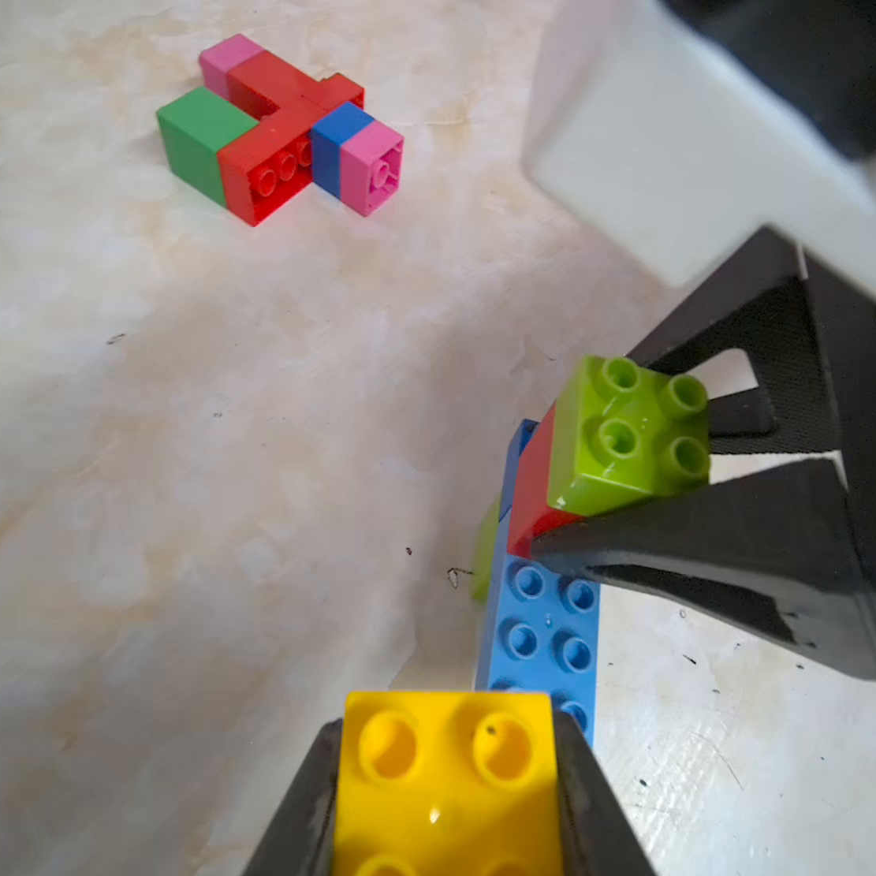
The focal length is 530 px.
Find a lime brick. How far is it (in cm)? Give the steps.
Location: (632, 415)
Edges: (625, 505), (639, 367)
Span in pixels = sqrt((639 - 625)^2 + (505 - 367)^2) = 139 px
True span: about 3.0 cm
Depth = focal length * true span / span in pixels = 530 * 3.0 / 139 = 11.4 cm
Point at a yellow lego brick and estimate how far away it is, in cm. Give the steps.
Location: (449, 845)
Edges: (336, 819), (557, 819)
Span in pixels = 557 - 336 = 221 px
True span: about 3.0 cm
Depth = focal length * true span / span in pixels = 530 * 3.0 / 221 = 7.2 cm
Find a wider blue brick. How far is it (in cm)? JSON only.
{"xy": [348, 120], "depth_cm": 28.2}
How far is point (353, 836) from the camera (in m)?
0.071
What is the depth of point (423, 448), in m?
0.241
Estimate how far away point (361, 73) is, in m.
0.354
